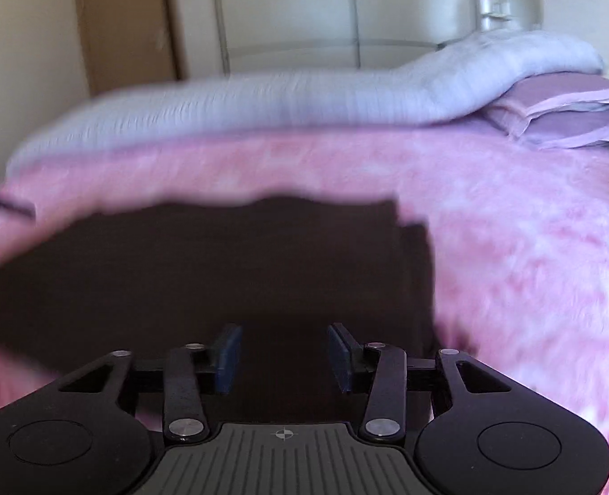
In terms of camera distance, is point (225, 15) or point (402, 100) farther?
point (225, 15)

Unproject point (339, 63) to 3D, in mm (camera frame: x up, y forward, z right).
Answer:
(1178, 1903, 237)

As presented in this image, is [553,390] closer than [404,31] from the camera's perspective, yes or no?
Yes

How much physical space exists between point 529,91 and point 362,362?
857 millimetres

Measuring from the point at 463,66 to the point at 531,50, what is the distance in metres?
0.222

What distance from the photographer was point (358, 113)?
2.367ft

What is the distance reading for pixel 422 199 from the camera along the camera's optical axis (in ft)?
1.346

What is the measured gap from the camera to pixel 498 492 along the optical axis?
0.115ft

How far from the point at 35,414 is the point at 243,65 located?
89.19 inches

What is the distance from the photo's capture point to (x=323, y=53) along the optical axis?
1870 mm

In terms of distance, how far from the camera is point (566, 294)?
234 millimetres

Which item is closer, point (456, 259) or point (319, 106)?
point (456, 259)

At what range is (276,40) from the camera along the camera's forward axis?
1.832m

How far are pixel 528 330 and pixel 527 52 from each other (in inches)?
32.20

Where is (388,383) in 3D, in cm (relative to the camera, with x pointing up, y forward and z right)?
(-3.3, 7.5, 2.1)

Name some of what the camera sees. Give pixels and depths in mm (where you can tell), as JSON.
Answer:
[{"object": "lilac duvet", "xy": [285, 102], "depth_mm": 728}, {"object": "garment", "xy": [204, 272]}]

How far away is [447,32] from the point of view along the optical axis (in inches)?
66.34

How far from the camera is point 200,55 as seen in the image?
1831 mm
